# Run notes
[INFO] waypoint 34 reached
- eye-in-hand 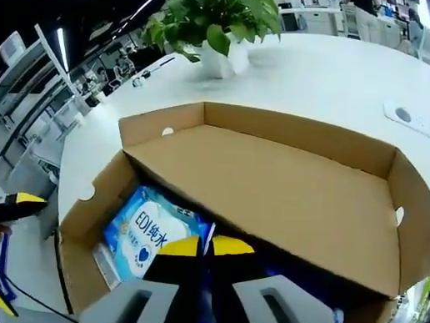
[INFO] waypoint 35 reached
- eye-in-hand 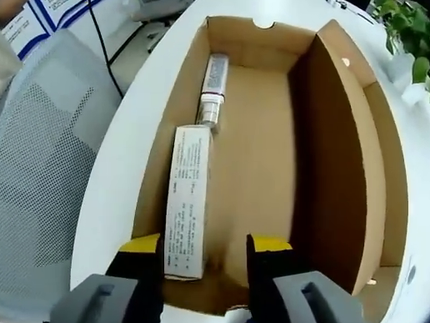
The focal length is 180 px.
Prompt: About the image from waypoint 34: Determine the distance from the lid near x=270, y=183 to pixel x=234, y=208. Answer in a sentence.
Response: Between the lid near x=270, y=183 and pixel x=234, y=208, the distance is 0.044 m.

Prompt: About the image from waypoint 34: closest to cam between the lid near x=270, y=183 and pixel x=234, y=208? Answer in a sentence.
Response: In the comparison between the lid near x=270, y=183 and pixel x=234, y=208, the closer to the camera is pixel x=234, y=208.

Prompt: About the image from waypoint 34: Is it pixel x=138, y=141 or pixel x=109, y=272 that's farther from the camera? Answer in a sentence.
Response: When pixel x=138, y=141 and pixel x=109, y=272 are compared by camera distance, the farther is pixel x=138, y=141.

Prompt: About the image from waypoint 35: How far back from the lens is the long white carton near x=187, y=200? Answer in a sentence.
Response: The distance between the lens and the long white carton near x=187, y=200 is 0.121 m.

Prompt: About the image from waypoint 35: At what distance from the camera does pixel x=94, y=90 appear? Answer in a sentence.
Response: Along the camera's viewing axis, pixel x=94, y=90 is 0.206 m out.

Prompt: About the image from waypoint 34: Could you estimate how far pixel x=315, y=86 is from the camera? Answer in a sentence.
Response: Pixel x=315, y=86 appears at a camera distance of 0.300 m.

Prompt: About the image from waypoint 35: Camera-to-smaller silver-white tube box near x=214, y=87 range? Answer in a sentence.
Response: The distance between the camera and the smaller silver-white tube box near x=214, y=87 comes out to 0.195 m.

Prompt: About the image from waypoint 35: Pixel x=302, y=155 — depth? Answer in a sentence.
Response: The distance between the lens and pixel x=302, y=155 is 0.192 m.

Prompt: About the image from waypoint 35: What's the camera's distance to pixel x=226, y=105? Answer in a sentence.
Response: Pixel x=226, y=105 appears at a camera distance of 0.219 m.

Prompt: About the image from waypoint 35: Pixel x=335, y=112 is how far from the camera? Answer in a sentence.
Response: Along the camera's viewing axis, pixel x=335, y=112 is 0.140 m out.

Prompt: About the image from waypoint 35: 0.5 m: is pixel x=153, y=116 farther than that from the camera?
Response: no

